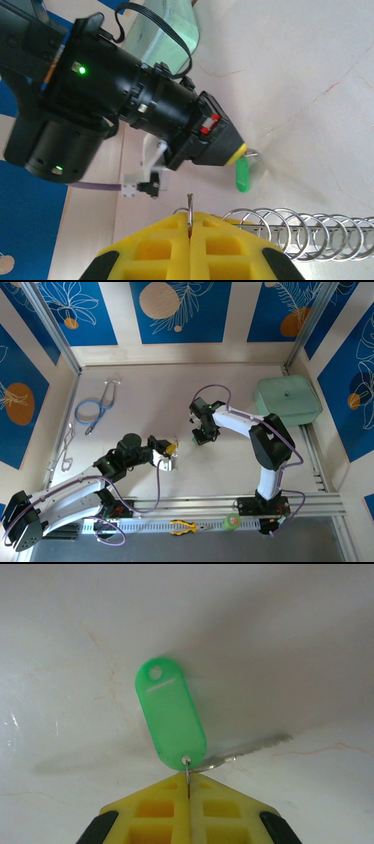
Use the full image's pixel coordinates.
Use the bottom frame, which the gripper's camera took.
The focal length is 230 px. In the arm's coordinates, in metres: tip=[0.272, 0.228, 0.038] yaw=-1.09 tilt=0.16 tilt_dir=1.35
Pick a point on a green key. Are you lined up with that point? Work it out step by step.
Green key: pixel (169, 715)
Going straight down, the gripper lands at: (195, 754)
Error right in the picture ≈ -0.010 m
Error up in the picture ≈ 0.027 m
Picture right, in the arm's axes = (cos(yaw), sin(yaw)) = (cos(-1.09), sin(-1.09)) = (0.462, -0.887)
Picture up, in the arm's axes = (-sin(yaw), cos(yaw)) = (0.887, 0.462)
Move = error right × picture right + error up × picture up = -0.010 × (0.462, -0.887) + 0.027 × (0.887, 0.462) = (0.019, 0.021) m
Target = tip + move = (0.272, 0.228) + (0.019, 0.021) = (0.291, 0.249) m
Distance to move = √(0.019² + 0.021²) = 0.028 m
Lined up (within 0.02 m)? 0.028 ≥ 0.02, so no
